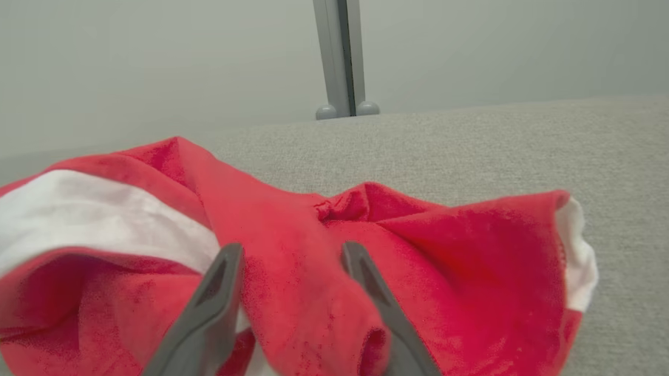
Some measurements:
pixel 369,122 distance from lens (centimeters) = 32.2
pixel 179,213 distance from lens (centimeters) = 13.0
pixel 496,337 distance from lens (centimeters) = 12.1
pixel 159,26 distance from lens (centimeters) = 60.0
